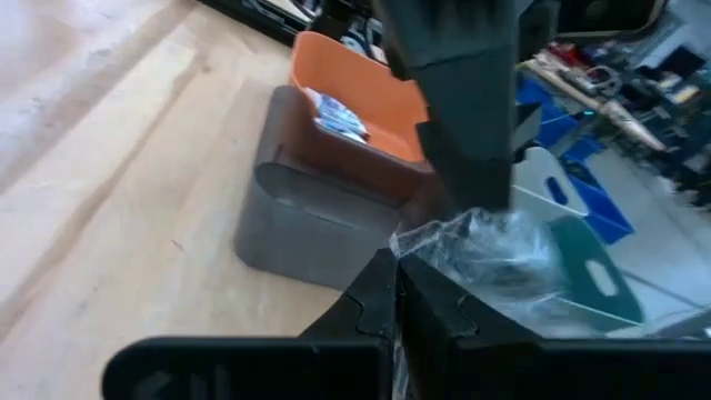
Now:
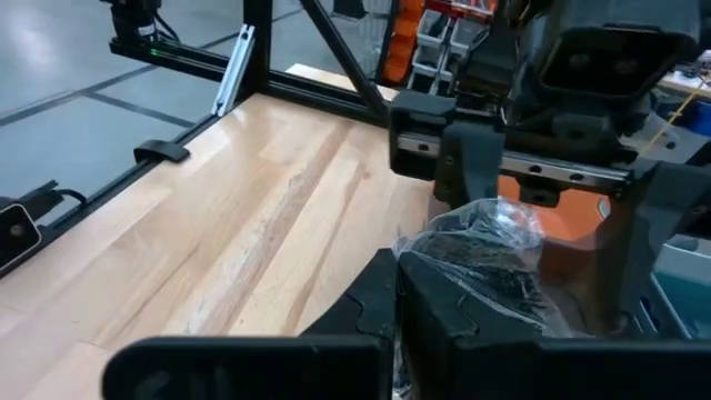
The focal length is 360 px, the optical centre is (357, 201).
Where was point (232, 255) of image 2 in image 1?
out of view
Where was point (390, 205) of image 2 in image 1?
[231, 107]
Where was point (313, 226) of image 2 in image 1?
[122, 117]
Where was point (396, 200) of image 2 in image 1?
[240, 104]
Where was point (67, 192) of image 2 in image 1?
out of view
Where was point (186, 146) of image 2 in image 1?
out of view
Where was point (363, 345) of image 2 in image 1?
on the gripper
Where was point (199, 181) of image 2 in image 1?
out of view
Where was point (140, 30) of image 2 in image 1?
out of view
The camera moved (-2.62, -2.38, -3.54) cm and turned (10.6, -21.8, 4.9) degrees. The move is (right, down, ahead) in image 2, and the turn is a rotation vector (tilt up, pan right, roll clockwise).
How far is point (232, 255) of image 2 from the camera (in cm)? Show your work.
In image 1: out of view, so can't triangulate
Depth: about 34.1 cm
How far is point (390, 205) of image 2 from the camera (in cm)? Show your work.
In image 1: (231, 107)
Lens distortion: small
Without the rotation = (231, 107) rotated by (-10.6, 21.8, -4.9) degrees = (370, 184)
Disparity in y = 184 - 205 = -21 px
Pixels from centre = 184 - 201 = -17 px
Depth = (focal length * move down - pixels from centre * move ahead) / disparity = (360 * (-2.38) - (-17) * (-3.54)) / (-21) = (-856.8 - 60.18) / (-21) = -916.98 / (-21) = 43.7 cm
